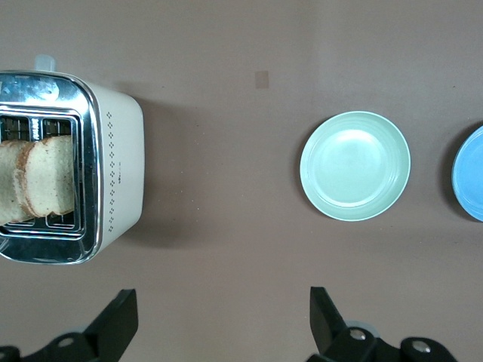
How far to go forward till I'm level with the toaster at pixel column 44, row 105? 7.8 inches
Estimate how much forward motion is left before the fingertips draw level with the bread slice at pixel column 44, row 173. 7.8 inches
Which way should I jog the tool to line it up with the toaster at pixel column 44, row 105, left or right? left
How far vertically does the toaster at pixel column 44, row 105 sit from the gripper's forward line, in the gripper's own frame? 5.6 inches up
In the image from the wrist camera, what shift lines the gripper up on the bread slice at pixel column 44, row 173? 9.3 inches left and 2.3 inches up
